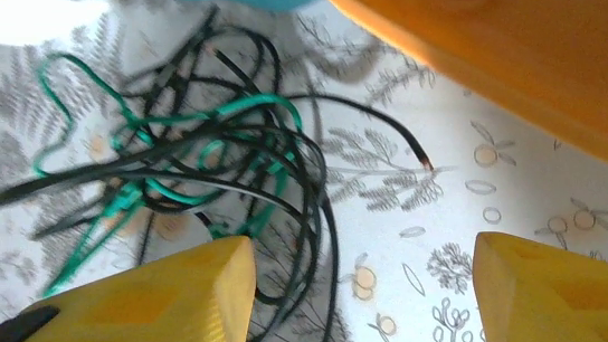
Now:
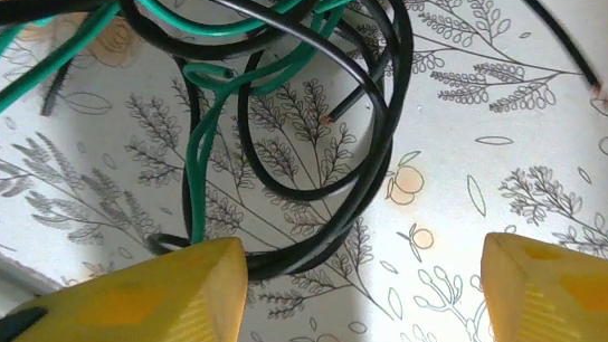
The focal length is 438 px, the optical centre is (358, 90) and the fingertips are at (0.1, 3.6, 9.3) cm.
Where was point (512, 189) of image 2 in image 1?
[436, 267]
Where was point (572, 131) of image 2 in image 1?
[462, 210]
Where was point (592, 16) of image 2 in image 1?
[446, 126]
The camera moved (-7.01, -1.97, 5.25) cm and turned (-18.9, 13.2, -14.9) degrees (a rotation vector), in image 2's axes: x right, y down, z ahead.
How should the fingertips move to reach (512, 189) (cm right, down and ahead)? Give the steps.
Same point in image 1: (436, 267)
Lens distortion: small
With the camera's turn undone = (436, 267) rotated by (18.9, -13.2, 14.9) degrees = (306, 114)
Shift in x = 306 − 512 = -206 px
Pixels from centre = 306 − 358 = -52 px
Depth = (focal length × move right − pixels from centre × move ahead) / shift = (438 × (-7.01) − (-52) × 5.25) / (-206) = (-3070.38 − (-273)) / (-206) = -2797.38 / (-206) = 13.6 cm
Right of the camera = (x − centre x) × depth / focal length = (512 − 358) × 13.6 / 438 = 4.8 cm
Down from the camera = (y − centre y) × depth / focal length = (189 − 90) × 13.6 / 438 = 3.1 cm
Offset = (right, down, depth) − fingertips = (4.8, 3.1, 13.6) − (0.1, 3.6, 9.3) = (4.7, -0.5, 4.3) cm
Between the fingers? no
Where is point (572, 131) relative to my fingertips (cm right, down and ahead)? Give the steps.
Same point in image 1: (462, 210)
Lens distortion: small
With the camera's turn undone = (462, 210) rotated by (18.9, -13.2, 14.9) degrees = (344, 71)
Shift in x = 344 − 572 = -228 px
Pixels from centre = 344 − 358 = -14 px
Depth = (focal length × move right − pixels from centre × move ahead) / shift = (438 × (-7.01) − (-14) × 5.25) / (-228) = (-3070.38 − (-73.5)) / (-228) = -2996.88 / (-228) = 13.1 cm
Right of the camera = (x − centre x) × depth / focal length = (572 − 358) × 13.1 / 438 = 6.4 cm
Down from the camera = (y − centre y) × depth / focal length = (131 − 90) × 13.1 / 438 = 1.2 cm
Offset = (right, down, depth) − fingertips = (6.4, 1.2, 13.1) − (0.1, 3.6, 9.3) = (6.3, -2.4, 3.8) cm
Between the fingers? no
